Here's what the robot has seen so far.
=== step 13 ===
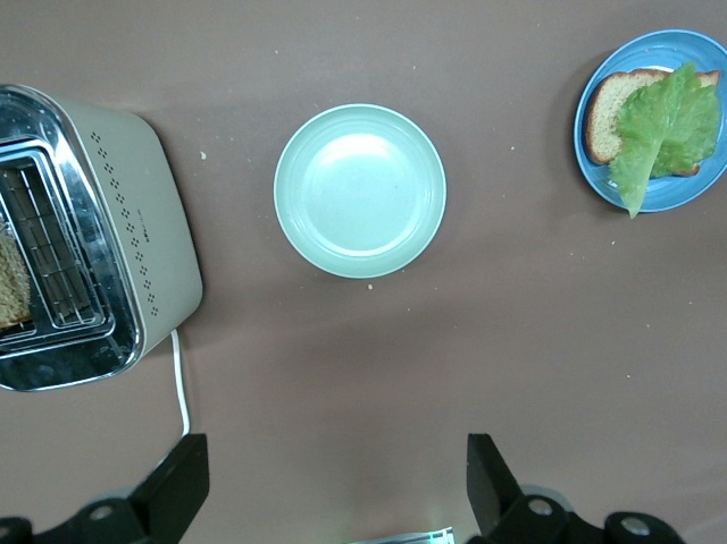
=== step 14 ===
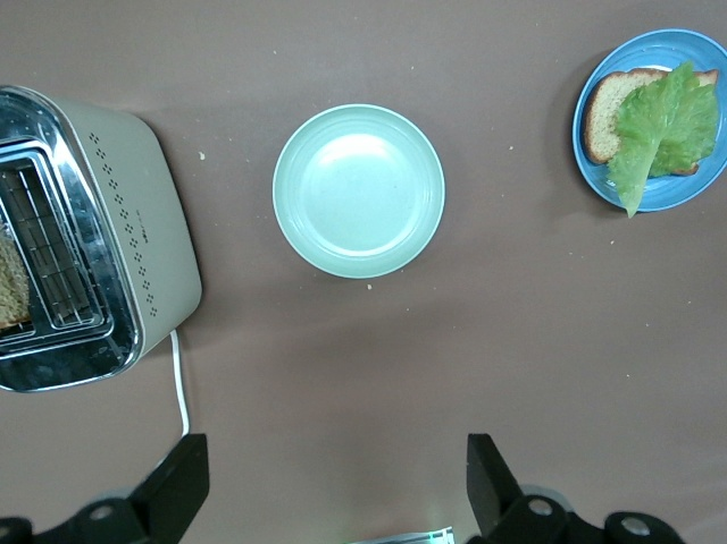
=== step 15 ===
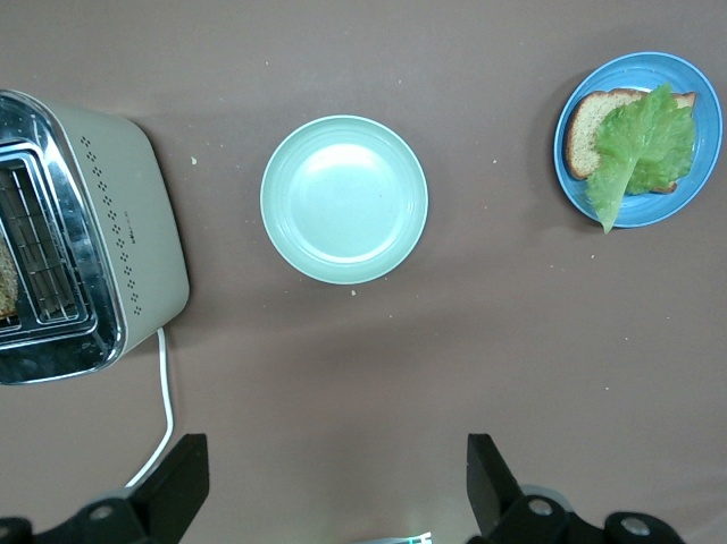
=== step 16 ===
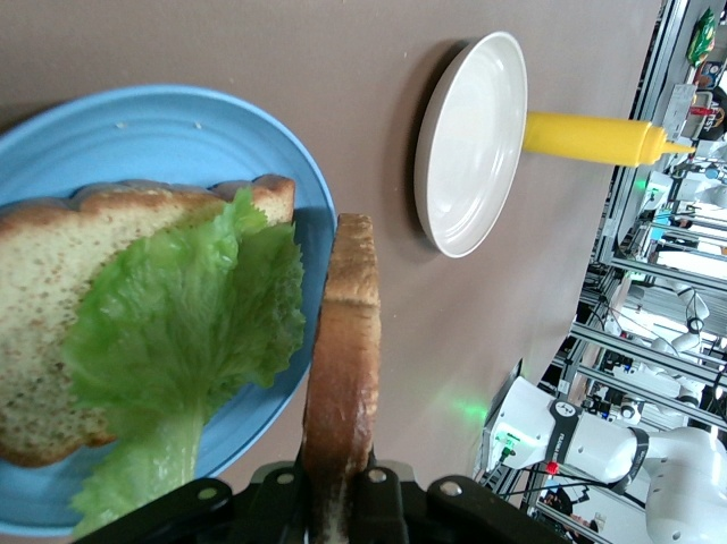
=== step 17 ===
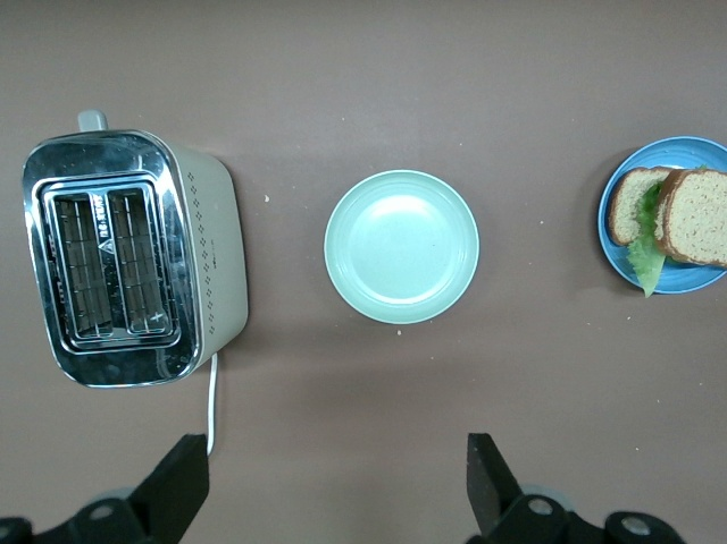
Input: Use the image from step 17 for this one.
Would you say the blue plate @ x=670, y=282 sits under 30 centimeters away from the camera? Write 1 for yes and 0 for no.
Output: 0
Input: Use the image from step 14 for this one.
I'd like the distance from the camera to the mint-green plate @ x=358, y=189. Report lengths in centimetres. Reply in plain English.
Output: Maybe 52.3 centimeters.
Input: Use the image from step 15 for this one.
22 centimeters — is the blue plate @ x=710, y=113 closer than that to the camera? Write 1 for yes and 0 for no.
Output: 0
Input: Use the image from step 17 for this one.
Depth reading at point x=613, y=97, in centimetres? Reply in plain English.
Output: It's about 55.8 centimeters away.
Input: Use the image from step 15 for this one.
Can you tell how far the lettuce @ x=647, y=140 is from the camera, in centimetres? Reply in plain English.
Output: The lettuce @ x=647, y=140 sits about 48.7 centimeters away.
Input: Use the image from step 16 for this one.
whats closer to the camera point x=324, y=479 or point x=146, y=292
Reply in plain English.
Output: Point x=324, y=479 is closer to the camera.
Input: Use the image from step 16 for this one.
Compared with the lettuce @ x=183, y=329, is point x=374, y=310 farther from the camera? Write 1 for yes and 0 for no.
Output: 0
